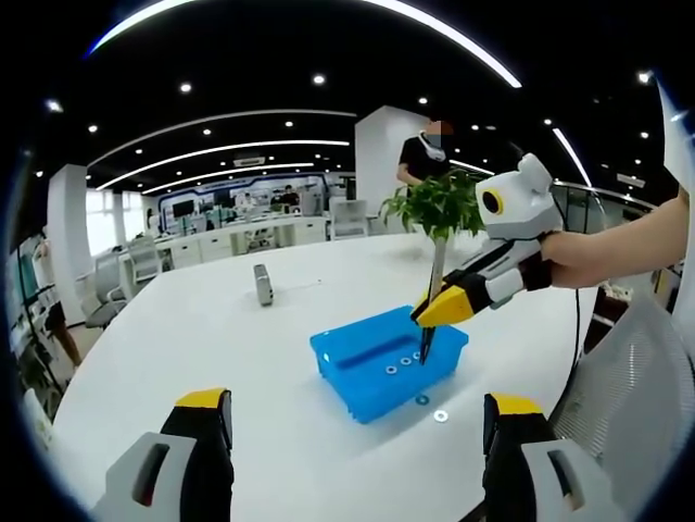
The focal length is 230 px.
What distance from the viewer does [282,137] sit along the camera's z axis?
3.788 metres

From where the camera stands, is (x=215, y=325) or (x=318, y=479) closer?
(x=318, y=479)

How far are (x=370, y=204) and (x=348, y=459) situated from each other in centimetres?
343.0

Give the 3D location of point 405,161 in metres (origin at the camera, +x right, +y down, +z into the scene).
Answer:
(0.338, -0.925, 1.549)

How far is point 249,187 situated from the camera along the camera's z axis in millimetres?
4421

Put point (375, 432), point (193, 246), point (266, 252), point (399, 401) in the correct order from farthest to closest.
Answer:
point (193, 246) → point (266, 252) → point (399, 401) → point (375, 432)

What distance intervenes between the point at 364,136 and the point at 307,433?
3825mm

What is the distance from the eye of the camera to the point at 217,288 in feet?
1.919

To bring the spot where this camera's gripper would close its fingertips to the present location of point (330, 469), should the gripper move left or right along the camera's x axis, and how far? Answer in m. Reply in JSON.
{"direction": "left", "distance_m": 0.031}

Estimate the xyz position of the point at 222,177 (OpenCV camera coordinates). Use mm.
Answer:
(-3230, -2451, 4214)

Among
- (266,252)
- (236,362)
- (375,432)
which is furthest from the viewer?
(266,252)

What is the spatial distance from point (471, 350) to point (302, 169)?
5372 millimetres

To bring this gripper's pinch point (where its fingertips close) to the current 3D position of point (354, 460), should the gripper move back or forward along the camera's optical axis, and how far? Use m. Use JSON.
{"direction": "forward", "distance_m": 0.050}

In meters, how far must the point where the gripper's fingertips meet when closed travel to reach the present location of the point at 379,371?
0.179

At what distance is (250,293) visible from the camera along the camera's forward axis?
0.553 meters

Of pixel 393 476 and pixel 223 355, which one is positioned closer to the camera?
pixel 393 476

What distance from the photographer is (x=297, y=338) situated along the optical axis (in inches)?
14.26

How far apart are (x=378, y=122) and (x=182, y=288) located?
10.732 ft

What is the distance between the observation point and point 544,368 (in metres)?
0.244

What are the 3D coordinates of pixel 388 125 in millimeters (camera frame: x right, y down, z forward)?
(372, -2159, 2596)

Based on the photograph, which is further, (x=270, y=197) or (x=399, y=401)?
(x=270, y=197)

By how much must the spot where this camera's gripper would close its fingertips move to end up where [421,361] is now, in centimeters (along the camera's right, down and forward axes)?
(5.5, 1.7, 9.2)

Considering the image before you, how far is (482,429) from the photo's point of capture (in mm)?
181

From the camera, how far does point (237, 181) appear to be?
170.24 inches

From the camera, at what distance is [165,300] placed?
19.68 inches

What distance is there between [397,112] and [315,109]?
1294mm

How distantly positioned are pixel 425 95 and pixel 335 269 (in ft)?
10.326
